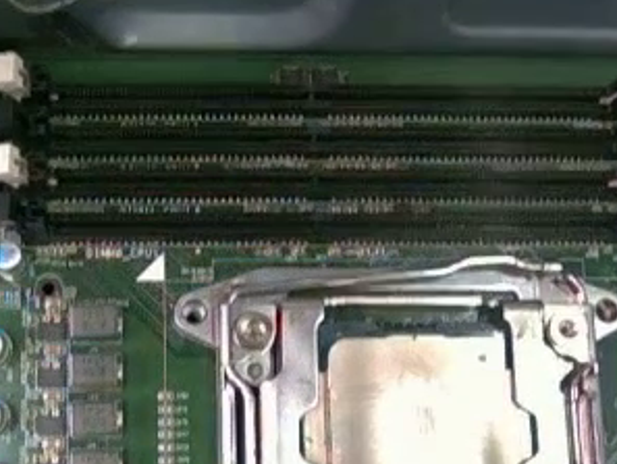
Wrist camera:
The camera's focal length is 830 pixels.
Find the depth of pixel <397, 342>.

18.2 cm from the camera.

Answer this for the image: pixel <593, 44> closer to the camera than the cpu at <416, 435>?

nope

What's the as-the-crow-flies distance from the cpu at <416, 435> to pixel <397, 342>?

It's about 2.0 cm.

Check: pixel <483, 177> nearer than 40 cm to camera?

yep

